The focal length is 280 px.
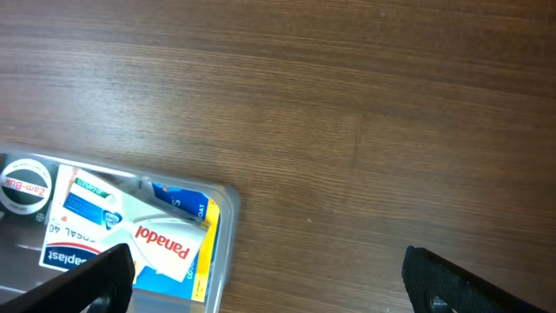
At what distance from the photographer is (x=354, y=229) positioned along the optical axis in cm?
28.6

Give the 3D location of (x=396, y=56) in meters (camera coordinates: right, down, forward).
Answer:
(0.123, -0.101, 0.285)

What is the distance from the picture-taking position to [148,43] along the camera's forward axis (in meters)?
0.305

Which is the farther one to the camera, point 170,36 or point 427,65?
point 170,36

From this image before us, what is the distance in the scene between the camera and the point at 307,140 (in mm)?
290

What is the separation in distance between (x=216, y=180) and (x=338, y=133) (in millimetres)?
135

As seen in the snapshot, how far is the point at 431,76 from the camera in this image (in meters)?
0.282

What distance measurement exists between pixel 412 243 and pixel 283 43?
0.243 meters

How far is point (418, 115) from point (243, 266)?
0.237 m

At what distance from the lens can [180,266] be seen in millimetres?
240

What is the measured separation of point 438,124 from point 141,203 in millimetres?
289

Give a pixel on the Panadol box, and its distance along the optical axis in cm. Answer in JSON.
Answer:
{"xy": [156, 242], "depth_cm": 23.7}

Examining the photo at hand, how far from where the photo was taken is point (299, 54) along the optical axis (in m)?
0.292

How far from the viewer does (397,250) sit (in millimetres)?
283

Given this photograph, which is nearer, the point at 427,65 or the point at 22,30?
the point at 427,65

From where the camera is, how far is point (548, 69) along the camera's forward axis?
0.898 feet

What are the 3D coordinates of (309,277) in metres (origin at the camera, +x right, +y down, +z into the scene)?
(0.035, 0.126, 0.289)

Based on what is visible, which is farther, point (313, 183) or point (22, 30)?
point (22, 30)
